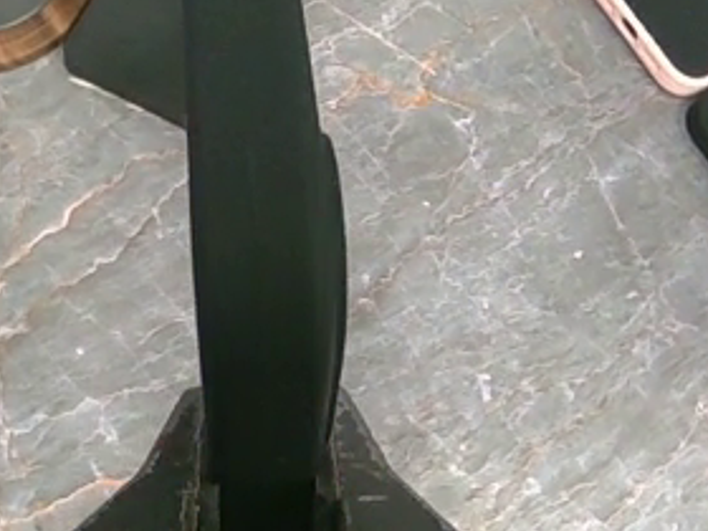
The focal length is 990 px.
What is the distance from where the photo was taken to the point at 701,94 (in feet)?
1.379

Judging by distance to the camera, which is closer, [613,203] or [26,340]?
[26,340]

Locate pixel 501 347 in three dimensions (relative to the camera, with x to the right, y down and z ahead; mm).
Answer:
(55, 31, 376)

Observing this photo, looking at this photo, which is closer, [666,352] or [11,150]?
[11,150]

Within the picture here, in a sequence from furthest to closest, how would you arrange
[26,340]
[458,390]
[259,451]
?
[458,390]
[26,340]
[259,451]

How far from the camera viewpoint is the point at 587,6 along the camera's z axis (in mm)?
433

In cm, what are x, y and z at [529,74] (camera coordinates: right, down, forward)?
(7.2, -7.8, 41.6)

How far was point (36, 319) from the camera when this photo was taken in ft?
1.125

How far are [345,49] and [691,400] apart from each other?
192 mm

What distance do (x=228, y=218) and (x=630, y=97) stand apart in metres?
0.361

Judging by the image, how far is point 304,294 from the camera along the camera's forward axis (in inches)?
3.64

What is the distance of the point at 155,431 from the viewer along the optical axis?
340 mm

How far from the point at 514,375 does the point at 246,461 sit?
0.931ft

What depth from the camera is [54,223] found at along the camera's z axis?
35.5cm

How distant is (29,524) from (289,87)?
269mm

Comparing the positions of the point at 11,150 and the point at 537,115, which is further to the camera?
the point at 537,115

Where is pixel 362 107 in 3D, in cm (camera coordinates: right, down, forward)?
(0.3, -6.2, 39.5)

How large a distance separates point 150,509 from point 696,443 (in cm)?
32.5

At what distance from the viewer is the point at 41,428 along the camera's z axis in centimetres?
33.2

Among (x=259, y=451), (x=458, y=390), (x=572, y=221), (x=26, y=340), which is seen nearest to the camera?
(x=259, y=451)

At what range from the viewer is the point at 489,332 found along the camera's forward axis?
377 mm

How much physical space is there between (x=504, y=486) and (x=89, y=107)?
0.208m

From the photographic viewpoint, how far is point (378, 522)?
0.092 metres
